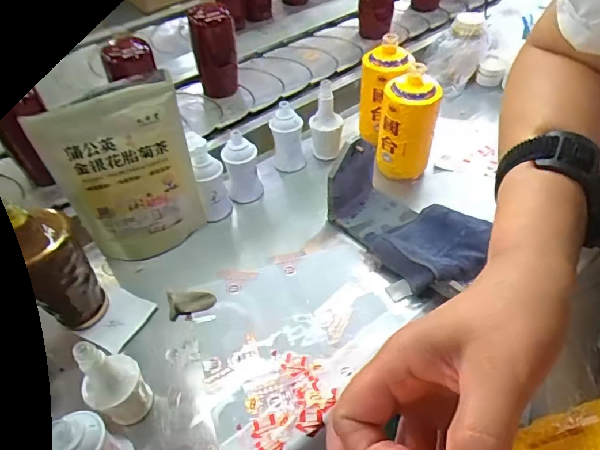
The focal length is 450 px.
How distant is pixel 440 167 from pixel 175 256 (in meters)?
0.477

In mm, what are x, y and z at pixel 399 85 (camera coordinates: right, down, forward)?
(150, -210, 673)

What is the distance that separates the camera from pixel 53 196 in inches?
28.49

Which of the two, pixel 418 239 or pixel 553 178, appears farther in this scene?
pixel 418 239

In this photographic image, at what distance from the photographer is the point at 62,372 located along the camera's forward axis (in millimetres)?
567

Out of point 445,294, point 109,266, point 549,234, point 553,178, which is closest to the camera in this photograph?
point 549,234

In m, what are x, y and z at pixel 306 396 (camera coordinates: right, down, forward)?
(0.008, 0.202, 0.528)

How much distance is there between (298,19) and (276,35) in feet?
0.287

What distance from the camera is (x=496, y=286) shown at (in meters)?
0.215

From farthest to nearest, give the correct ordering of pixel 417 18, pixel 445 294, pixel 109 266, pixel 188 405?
pixel 417 18 > pixel 109 266 > pixel 445 294 > pixel 188 405

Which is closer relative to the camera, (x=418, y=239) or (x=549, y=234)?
(x=549, y=234)

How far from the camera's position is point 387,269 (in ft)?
2.118

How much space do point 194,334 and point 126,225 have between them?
0.184 meters

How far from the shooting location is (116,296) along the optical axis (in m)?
0.623

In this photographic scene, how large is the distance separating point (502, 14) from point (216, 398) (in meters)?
0.949

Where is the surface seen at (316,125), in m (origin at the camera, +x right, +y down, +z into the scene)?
(0.030, -0.174, 0.783)

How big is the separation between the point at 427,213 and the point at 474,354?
0.499 m

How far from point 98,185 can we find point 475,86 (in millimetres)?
766

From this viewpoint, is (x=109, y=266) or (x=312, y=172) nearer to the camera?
(x=109, y=266)

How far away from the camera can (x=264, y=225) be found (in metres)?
0.724

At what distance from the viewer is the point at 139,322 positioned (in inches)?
23.73

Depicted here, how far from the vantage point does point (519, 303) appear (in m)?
0.198

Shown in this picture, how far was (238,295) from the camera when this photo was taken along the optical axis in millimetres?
628
